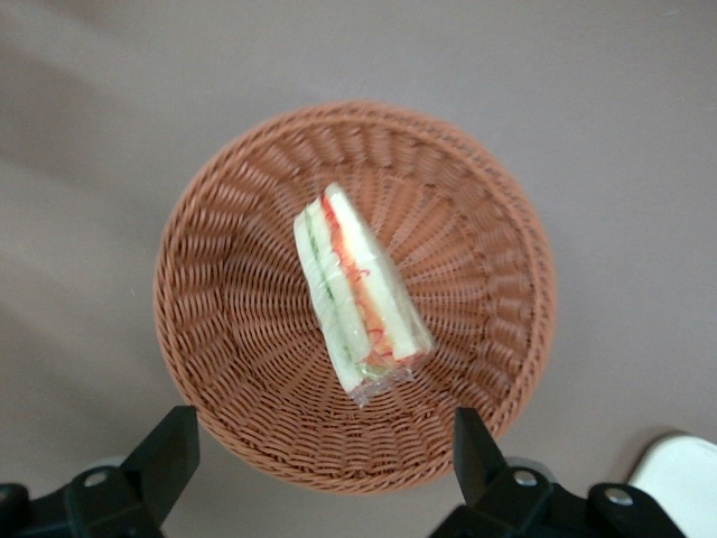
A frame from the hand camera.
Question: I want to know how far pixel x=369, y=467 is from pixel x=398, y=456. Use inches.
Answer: ~1.0 inches

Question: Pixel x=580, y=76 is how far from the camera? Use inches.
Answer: Estimated at 13.2 inches.

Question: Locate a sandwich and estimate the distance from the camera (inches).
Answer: x=357, y=290, 10.5 inches

